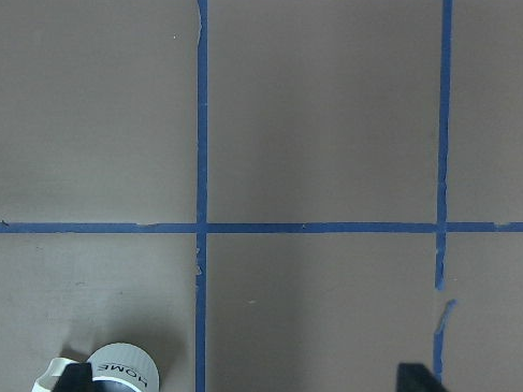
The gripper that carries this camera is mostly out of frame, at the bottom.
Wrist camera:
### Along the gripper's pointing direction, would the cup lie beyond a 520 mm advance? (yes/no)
no

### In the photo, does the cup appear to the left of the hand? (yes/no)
yes

